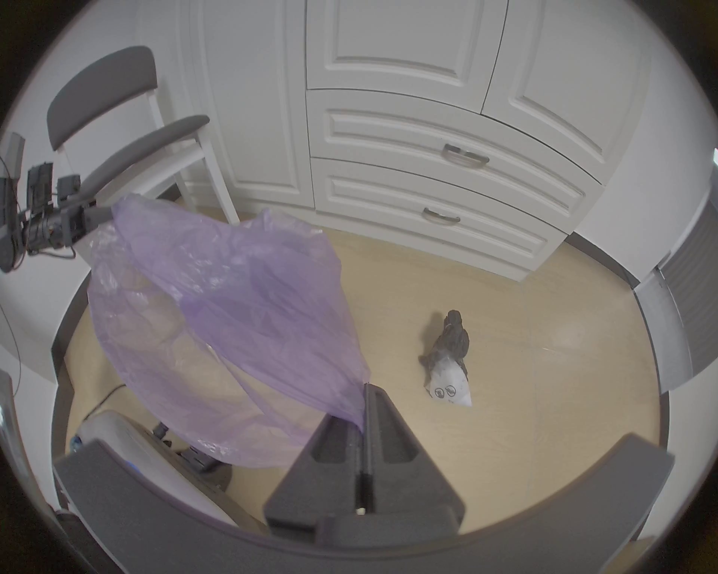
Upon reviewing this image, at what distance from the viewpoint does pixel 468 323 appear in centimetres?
51.0

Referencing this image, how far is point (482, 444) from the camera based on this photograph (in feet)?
1.072

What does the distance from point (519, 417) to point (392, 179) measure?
721 mm

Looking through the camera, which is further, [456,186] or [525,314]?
[525,314]

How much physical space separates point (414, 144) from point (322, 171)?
0.269 m

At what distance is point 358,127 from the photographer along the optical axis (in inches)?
15.12

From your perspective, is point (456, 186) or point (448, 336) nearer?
point (448, 336)

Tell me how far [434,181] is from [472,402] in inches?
22.06

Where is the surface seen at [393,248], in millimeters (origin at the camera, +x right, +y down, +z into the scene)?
(121, -135, 658)

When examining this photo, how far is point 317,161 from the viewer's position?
48.6 centimetres

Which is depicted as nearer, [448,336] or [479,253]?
[448,336]

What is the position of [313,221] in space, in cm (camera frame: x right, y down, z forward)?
(-16.7, -24.5, 68.4)

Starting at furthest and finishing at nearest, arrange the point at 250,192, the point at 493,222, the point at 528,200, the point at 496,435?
1. the point at 250,192
2. the point at 493,222
3. the point at 528,200
4. the point at 496,435

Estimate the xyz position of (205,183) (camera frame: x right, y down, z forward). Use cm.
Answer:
(-66.1, -45.2, 63.8)

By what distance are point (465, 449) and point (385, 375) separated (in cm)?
26.1

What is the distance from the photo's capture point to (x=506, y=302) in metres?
0.562

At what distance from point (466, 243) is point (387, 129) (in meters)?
0.404

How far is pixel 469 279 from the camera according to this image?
606 millimetres

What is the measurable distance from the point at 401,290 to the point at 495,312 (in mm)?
316

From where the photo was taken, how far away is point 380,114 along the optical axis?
0.347m

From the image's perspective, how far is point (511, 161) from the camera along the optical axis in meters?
0.329

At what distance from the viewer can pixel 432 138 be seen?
0.358 m

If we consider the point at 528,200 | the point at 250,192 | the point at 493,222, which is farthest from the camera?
the point at 250,192
